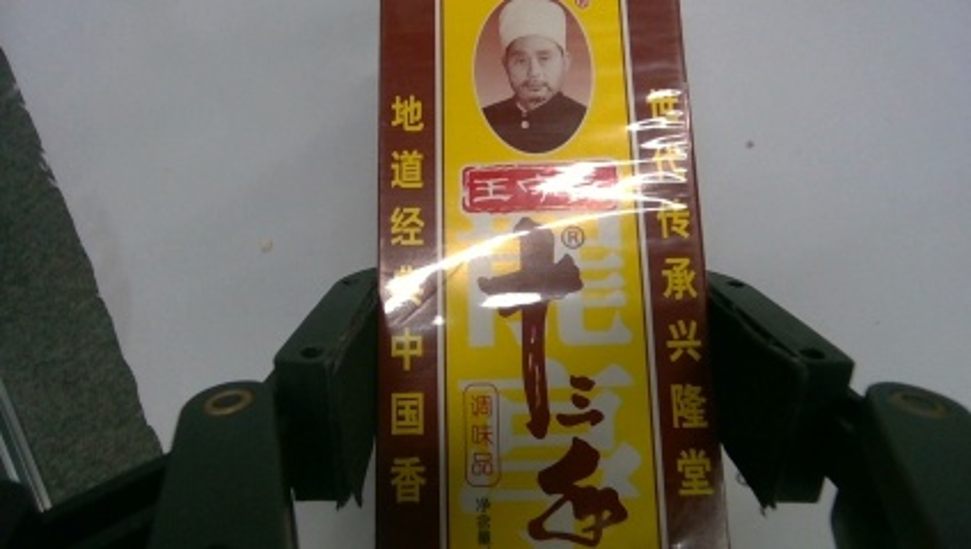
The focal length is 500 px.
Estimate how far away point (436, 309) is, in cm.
7.8
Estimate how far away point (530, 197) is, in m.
0.080
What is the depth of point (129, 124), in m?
0.121
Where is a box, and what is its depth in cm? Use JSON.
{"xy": [548, 442], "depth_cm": 7.4}
